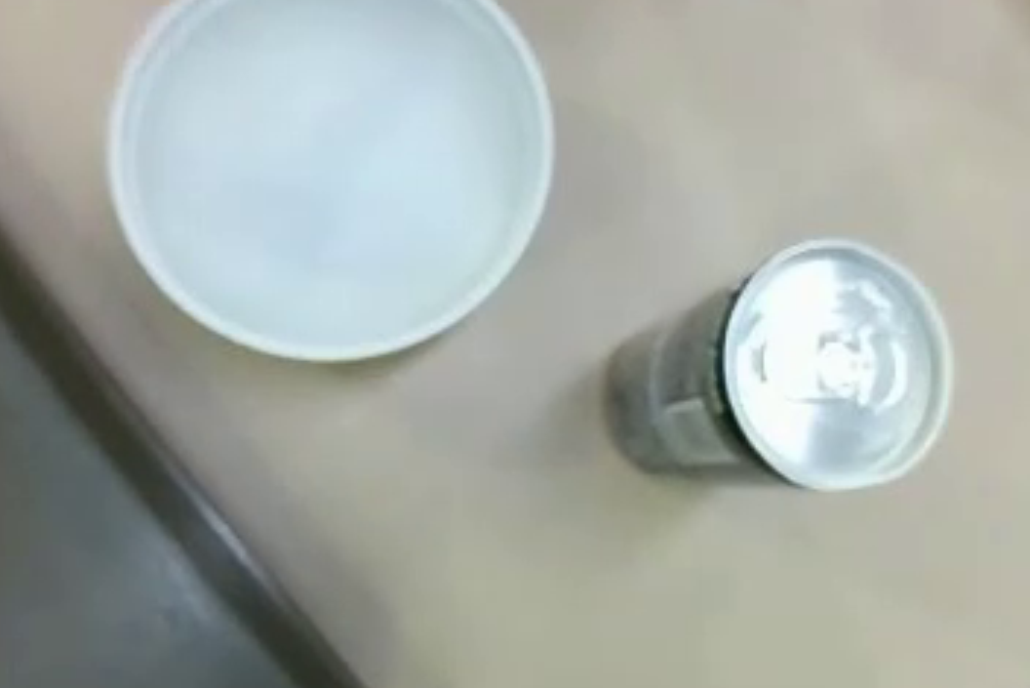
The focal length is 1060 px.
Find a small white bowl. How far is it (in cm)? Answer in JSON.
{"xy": [332, 139], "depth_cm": 29.9}
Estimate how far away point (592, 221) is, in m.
0.313
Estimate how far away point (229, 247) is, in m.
0.298
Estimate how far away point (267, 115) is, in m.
0.297
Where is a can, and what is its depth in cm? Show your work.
Pixel: (806, 373)
Edge pixels: (779, 253), (779, 478)
Apparent size = 478 − 253 = 225 px
Real size ≈ 4.5 cm
Distance from the camera = focal length × real size ÷ apparent size = 1060 × 4.5 ÷ 225 = 21.2 cm
